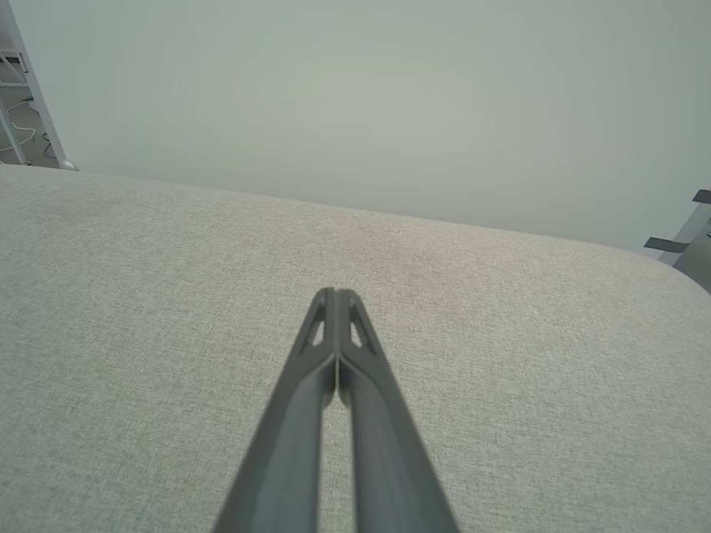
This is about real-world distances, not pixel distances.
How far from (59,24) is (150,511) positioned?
30.39 inches

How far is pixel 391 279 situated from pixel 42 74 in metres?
0.78

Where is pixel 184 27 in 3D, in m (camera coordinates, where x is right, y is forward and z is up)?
(-0.266, 0.536, 0.374)

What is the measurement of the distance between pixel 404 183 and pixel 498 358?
0.41 metres

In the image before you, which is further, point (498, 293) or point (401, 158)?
point (401, 158)

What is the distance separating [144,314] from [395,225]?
0.28m

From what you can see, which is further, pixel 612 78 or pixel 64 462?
pixel 612 78

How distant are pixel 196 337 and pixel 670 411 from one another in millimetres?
340

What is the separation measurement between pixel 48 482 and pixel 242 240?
234 mm

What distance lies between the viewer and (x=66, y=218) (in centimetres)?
35.3

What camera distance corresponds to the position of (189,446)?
20.1 centimetres

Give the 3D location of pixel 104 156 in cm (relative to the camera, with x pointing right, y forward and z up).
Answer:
(-51.9, 70.5, 22.9)

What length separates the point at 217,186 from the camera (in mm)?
700

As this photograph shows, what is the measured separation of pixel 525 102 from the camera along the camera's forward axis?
53.2 cm

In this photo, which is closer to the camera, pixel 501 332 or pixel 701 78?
pixel 501 332

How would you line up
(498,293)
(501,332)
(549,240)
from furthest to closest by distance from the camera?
(549,240)
(498,293)
(501,332)

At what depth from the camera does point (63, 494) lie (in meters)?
0.17

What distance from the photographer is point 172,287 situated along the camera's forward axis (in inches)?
11.45

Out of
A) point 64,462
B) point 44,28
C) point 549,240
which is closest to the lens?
point 64,462

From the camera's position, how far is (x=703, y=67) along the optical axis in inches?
18.65

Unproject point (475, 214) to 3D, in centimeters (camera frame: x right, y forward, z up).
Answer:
(20.5, 64.8, 9.0)

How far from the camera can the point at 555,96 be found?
522 millimetres

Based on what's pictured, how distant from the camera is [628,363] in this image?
29.6 centimetres
